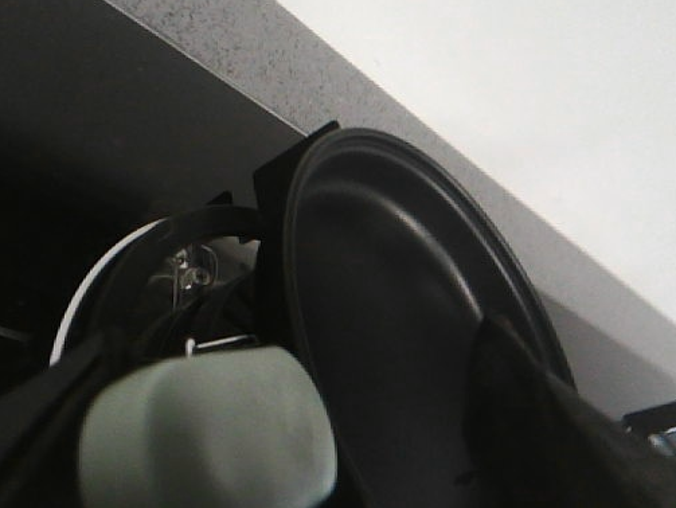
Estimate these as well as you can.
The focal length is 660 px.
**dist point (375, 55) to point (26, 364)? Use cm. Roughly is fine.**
About 32 cm, straight-line.

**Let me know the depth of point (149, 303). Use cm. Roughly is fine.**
22 cm or so.

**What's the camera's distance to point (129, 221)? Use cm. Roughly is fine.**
Roughly 25 cm from the viewpoint.

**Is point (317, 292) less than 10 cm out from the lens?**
Nope

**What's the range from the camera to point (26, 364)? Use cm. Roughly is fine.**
About 20 cm.

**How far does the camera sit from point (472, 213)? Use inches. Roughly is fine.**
11 in or so.

